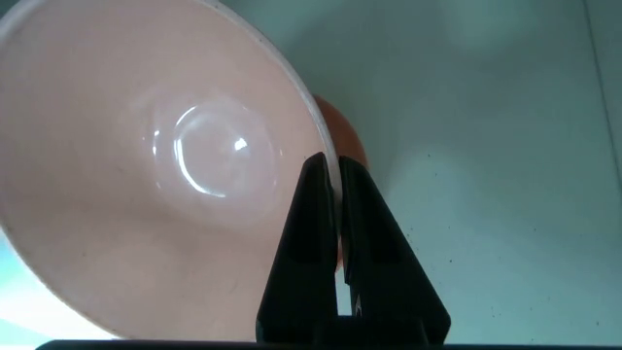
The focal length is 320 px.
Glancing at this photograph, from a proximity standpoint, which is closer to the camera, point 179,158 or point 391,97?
point 179,158

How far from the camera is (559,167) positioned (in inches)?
7.45

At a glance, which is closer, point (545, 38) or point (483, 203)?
point (483, 203)

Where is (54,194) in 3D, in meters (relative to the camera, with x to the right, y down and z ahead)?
(-0.134, 0.010, 0.163)

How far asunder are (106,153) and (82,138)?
0.044 feet

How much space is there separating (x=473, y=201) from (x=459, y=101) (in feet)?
0.26

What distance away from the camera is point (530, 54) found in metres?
0.24

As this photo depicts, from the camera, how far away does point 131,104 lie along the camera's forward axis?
169mm

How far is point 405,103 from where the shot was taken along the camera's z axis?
0.754 ft

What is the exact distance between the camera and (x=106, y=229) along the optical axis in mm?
176

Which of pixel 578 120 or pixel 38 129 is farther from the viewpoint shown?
pixel 578 120

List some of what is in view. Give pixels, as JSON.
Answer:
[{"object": "plate", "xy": [347, 141]}]

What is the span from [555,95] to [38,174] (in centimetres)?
31.5

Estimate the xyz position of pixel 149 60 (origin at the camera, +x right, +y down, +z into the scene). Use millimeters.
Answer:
(-80, -57, 154)

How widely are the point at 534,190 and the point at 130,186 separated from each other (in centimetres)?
23.5

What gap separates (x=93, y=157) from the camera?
0.562 ft

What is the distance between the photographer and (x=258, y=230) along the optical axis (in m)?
0.18

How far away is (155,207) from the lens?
0.612 feet
